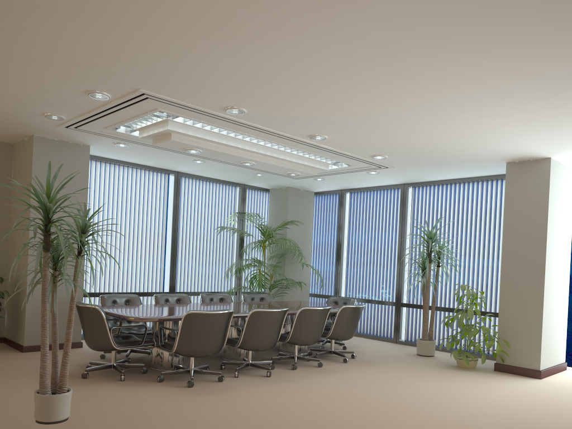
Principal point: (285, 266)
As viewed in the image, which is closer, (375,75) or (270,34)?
(270,34)

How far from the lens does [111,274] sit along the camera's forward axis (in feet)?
27.9

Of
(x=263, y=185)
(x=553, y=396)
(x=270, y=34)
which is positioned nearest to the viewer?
(x=270, y=34)

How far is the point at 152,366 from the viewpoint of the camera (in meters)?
6.26

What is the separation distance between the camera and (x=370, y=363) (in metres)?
7.30

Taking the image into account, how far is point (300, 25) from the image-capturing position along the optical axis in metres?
3.37

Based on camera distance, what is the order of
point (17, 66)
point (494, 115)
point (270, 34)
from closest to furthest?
point (270, 34) → point (17, 66) → point (494, 115)

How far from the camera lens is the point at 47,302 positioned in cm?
348

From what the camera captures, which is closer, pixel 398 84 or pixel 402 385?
pixel 398 84

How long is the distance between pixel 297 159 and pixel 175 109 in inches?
95.1

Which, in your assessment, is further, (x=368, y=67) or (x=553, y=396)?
(x=553, y=396)

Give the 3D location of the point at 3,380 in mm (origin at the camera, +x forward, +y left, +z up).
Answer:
(5331, 3062, -1231)

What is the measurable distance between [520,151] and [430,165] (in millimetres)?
1395

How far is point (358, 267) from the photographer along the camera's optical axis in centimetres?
1023

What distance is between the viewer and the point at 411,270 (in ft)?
30.7

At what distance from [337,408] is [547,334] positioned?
3760mm

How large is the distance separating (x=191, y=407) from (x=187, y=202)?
563 centimetres

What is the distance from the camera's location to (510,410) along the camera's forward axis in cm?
513

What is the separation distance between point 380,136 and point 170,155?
344cm

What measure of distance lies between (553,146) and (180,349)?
204 inches

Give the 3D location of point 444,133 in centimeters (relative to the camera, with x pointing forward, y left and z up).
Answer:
(583, -188, 158)

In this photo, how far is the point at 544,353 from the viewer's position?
6.85 meters

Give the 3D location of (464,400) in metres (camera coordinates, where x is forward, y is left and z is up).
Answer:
(5.45, -1.97, -1.47)
